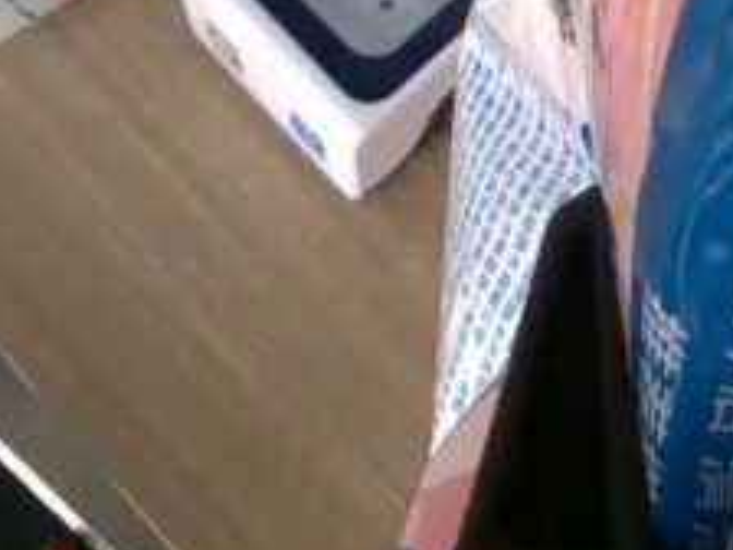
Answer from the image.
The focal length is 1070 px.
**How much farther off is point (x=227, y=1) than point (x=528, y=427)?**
11.5 in

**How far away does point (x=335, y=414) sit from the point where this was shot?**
15.3 in

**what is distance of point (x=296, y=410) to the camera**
15.3 in

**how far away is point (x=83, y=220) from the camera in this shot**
16.3 in

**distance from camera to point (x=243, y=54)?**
15.1 in

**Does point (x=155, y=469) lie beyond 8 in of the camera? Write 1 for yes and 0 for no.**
1

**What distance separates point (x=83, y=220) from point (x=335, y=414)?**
4.6 in

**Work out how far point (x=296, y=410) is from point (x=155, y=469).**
2.0 in

